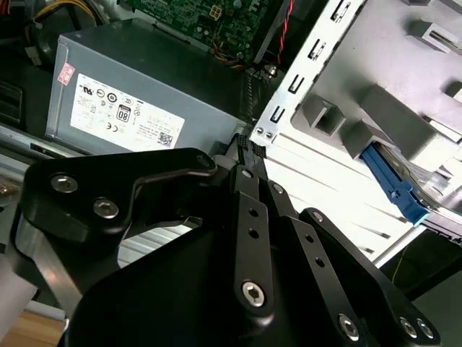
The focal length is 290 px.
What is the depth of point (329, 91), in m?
0.34
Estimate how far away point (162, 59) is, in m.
0.23
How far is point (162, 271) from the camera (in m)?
0.07
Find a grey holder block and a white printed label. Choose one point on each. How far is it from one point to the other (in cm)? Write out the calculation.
Grey holder block: pixel (325, 117), depth: about 34.1 cm
White printed label: pixel (108, 113), depth: about 20.7 cm
Difference across the image: about 20.3 cm
Depth difference = 34.1 - 20.7 = 13.4 cm
Distance = sqrt(difference across the image^2 + depth difference^2) = sqrt(20.3^2 + 13.4^2) = 24.3 cm
